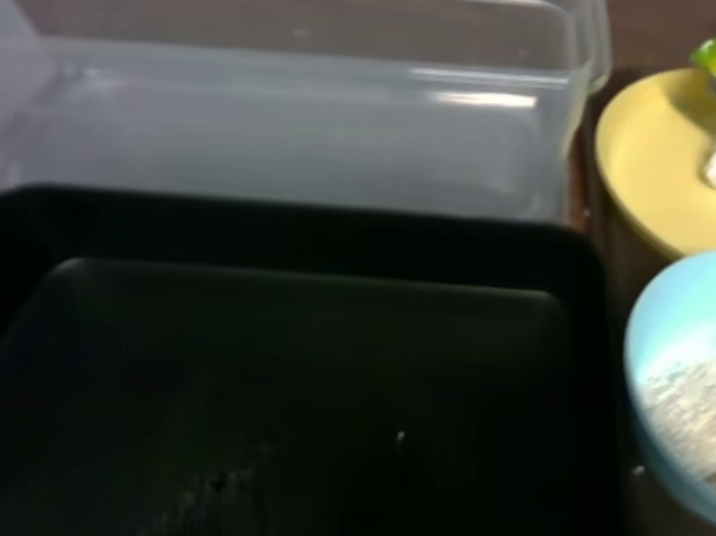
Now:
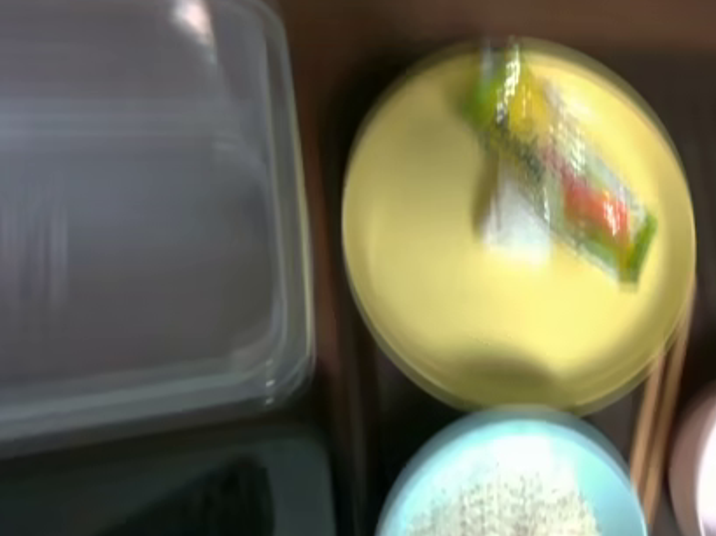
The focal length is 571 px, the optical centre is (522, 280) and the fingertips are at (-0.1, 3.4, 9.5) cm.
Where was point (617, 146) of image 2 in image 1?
out of view
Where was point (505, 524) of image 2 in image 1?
out of view
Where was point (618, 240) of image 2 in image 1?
out of view
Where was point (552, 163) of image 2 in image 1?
out of view
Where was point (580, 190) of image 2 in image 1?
out of view
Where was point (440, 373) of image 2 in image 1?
[676, 242]
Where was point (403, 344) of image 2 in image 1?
[644, 220]
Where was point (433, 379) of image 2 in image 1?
[670, 242]
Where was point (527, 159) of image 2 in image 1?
out of view
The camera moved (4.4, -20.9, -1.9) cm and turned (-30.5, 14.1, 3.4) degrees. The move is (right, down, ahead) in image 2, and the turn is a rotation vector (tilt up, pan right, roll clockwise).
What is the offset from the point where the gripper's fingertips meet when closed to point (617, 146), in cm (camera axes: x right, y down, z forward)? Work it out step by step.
Match in image 1: out of view, so can't triangulate
Depth by eye ≈ 31.3 cm
Right of the camera = (x - centre x) * depth / focal length = (617 - 522) * 31.3 / 571 = 5.2 cm
Down from the camera = (y - centre y) * depth / focal length = (146 - 280) * 31.3 / 571 = -7.3 cm
From the fingertips = (right, down, depth) - fingertips = (5.2, -7.3, 31.3) - (-0.1, 3.4, 9.5) = (5.3, -10.7, 21.8) cm
Between the fingers? no
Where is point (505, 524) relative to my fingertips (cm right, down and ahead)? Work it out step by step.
Match in image 1: out of view, so can't triangulate
Depth by eye ≈ 27.2 cm
Right of the camera = (x - centre x) * depth / focal length = (505 - 522) * 27.2 / 571 = -0.8 cm
Down from the camera = (y - centre y) * depth / focal length = (524 - 280) * 27.2 / 571 = 11.6 cm
From the fingertips = (right, down, depth) - fingertips = (-0.8, 11.6, 27.2) - (-0.1, 3.4, 9.5) = (-0.7, 8.2, 17.7) cm
Between the fingers? no
